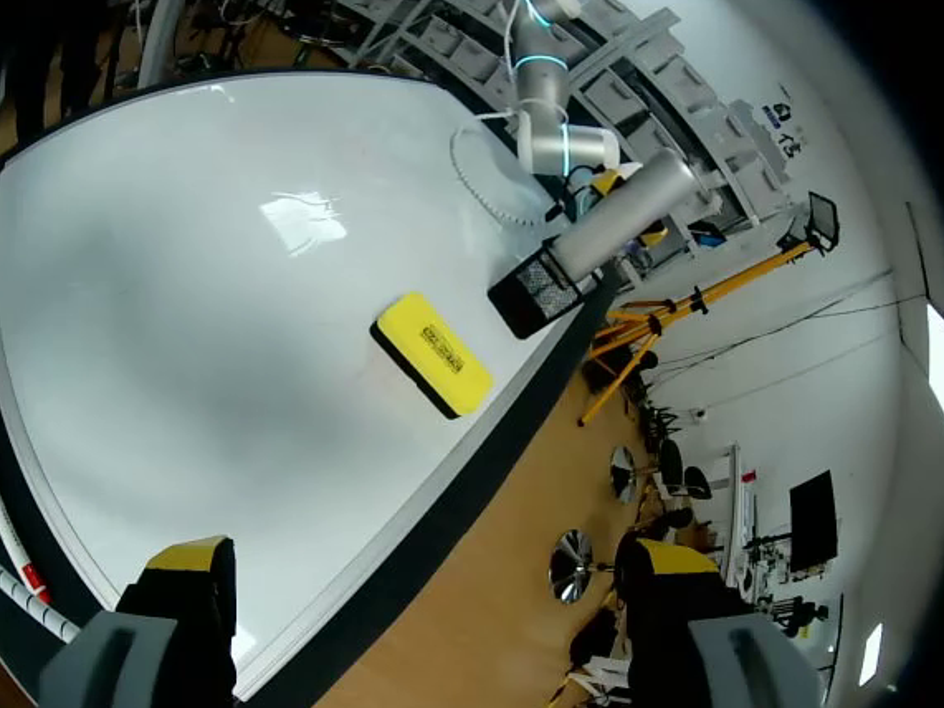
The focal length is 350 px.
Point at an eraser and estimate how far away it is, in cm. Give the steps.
Pixel: (432, 354)
Endpoints: (389, 305), (478, 409)
Apparent size = sqrt((478 - 389)**2 + (409 - 305)**2) = 137 px
True size ~ 11.3 cm
Depth = focal length * true size / apparent size = 350 * 11.3 / 137 = 28.9 cm
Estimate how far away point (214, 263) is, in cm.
22.0
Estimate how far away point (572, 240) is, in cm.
29.9
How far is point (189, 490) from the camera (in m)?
0.174
